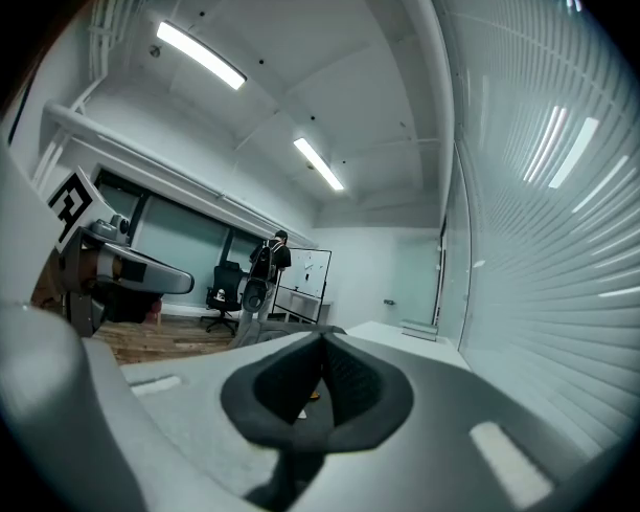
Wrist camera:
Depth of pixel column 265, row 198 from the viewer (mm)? Approx. 3188 millimetres
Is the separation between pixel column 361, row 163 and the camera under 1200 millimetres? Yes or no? No
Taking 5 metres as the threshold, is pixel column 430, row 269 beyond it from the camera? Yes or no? No
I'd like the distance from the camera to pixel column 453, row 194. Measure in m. Approx. 1.287 metres
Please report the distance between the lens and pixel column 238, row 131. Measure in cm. Approx. 230.8 centimetres
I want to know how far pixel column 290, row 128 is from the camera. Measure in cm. Approx. 226.9 centimetres
